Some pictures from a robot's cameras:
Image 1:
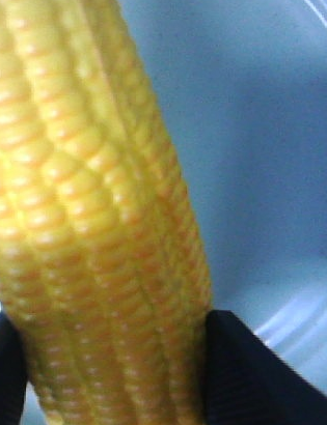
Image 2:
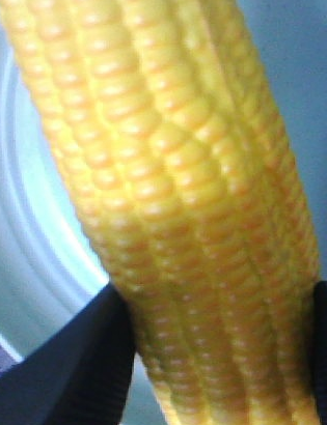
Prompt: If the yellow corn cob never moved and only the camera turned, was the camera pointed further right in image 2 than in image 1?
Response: no

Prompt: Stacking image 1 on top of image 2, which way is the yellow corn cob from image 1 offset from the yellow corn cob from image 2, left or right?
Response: left

